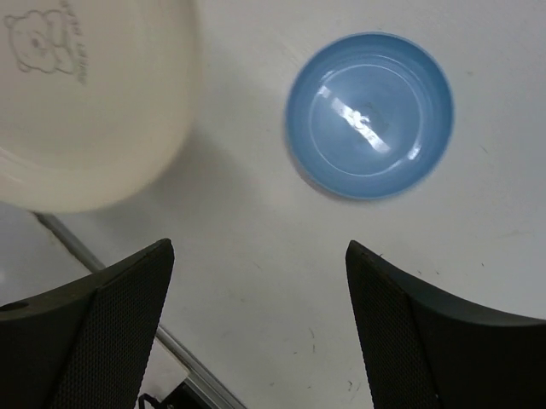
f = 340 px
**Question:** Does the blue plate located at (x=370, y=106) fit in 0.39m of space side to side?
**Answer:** Yes.

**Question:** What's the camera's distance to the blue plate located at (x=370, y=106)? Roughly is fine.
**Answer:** Depth: 16in.

